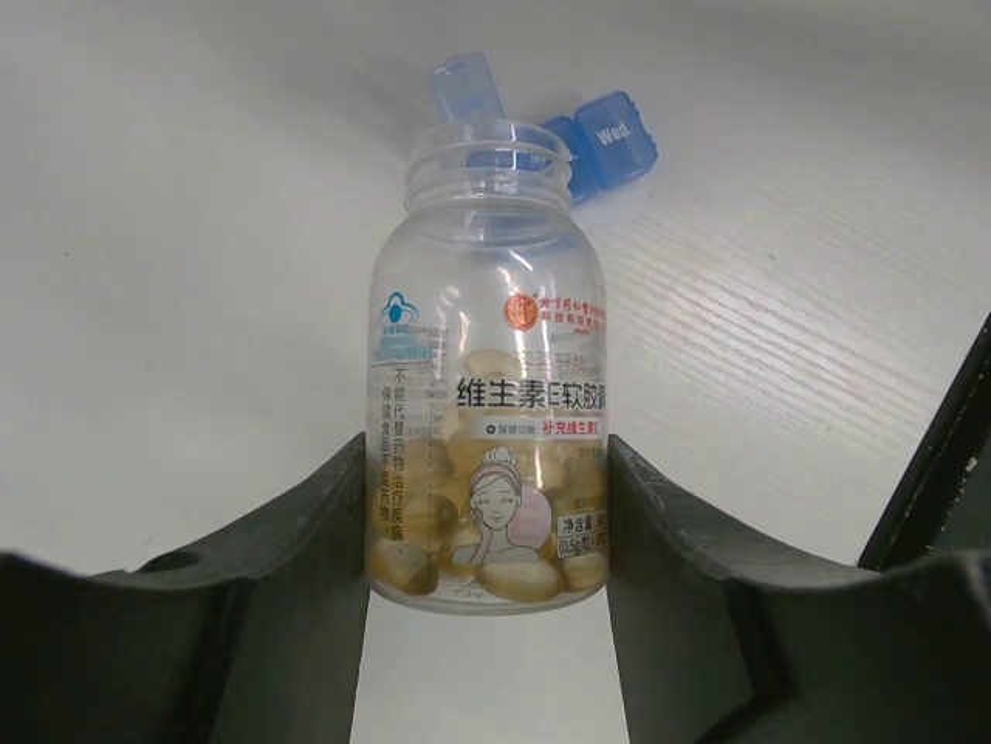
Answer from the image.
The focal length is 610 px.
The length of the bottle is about 93 millimetres.
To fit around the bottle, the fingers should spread 47 millimetres.
